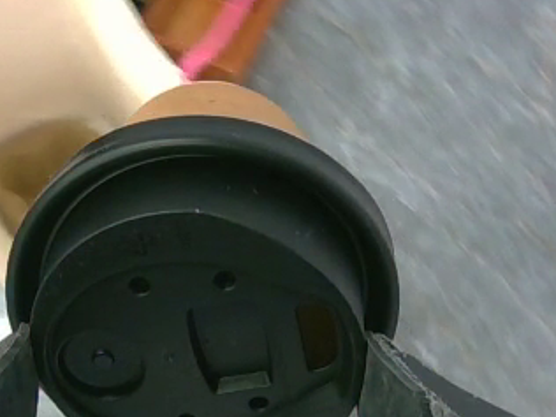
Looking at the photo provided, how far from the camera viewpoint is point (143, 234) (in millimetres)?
127

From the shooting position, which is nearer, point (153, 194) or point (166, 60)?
point (153, 194)

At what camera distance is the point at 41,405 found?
20.19 inches

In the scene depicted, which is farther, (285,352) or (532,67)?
(532,67)

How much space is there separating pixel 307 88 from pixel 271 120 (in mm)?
458

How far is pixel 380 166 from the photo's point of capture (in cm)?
60.5

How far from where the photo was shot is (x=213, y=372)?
0.15m

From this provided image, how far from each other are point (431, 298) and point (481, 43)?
244 mm

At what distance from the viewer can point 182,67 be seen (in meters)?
0.59

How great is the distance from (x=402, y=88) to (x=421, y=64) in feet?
0.10

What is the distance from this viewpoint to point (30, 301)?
0.15 metres

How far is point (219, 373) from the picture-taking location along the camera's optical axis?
148mm

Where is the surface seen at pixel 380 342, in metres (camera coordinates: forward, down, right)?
(0.139, 0.027, 0.020)

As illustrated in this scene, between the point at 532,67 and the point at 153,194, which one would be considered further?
the point at 532,67

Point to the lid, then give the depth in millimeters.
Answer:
[203, 298], 136 millimeters

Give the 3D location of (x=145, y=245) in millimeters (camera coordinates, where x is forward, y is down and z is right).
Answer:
(128, 7, -25)

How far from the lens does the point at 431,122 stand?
0.62 m
